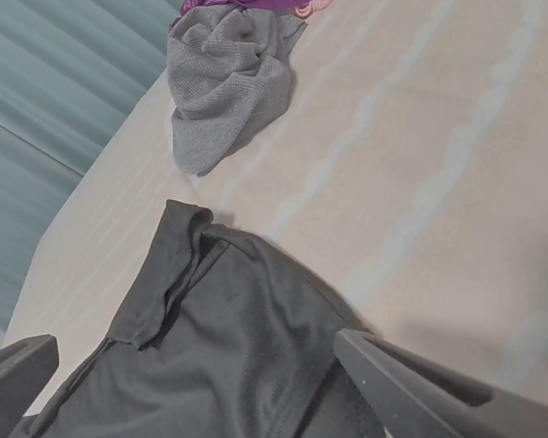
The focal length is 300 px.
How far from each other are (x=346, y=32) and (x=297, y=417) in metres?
0.32

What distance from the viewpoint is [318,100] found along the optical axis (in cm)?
25.6

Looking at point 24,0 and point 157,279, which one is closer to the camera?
point 157,279

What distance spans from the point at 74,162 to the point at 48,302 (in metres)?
1.12

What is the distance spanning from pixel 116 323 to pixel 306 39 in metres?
0.37

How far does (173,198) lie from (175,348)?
7.59 inches

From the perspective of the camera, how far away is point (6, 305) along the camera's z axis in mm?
1617

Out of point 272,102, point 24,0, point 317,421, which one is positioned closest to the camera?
point 317,421

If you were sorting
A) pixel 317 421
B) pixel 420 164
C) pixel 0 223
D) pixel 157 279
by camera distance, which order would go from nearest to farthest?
pixel 317 421 → pixel 420 164 → pixel 157 279 → pixel 0 223

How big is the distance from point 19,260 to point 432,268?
7.080 ft

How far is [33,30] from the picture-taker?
3.080ft

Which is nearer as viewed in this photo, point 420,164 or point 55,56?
point 420,164

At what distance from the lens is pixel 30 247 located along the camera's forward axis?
148.0 centimetres

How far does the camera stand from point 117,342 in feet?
0.86

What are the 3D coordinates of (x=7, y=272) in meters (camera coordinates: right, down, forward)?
(-1.714, 0.410, 1.496)

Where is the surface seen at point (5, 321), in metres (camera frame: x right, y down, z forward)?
(-1.974, 0.863, 1.685)

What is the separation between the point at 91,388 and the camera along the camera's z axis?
0.825ft

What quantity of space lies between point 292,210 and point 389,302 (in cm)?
9.4

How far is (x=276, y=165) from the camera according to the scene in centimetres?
25.3

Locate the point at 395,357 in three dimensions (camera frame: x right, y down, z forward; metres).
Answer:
(0.035, 0.038, 0.083)

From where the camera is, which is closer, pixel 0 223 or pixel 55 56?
pixel 55 56

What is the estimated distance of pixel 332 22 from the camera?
0.31m

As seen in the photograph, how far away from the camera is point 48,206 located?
1408 mm
